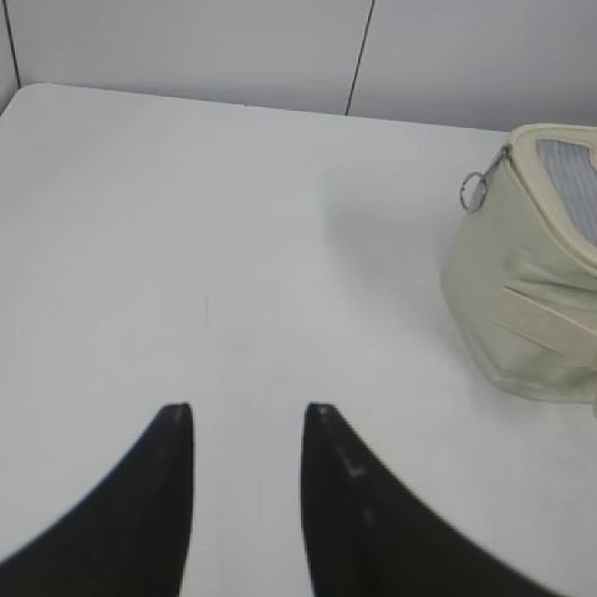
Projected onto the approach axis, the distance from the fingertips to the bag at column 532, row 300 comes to 25.4cm.
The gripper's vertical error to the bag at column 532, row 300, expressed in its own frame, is 7.2cm down.
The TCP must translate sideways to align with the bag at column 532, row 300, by 18.0cm right.
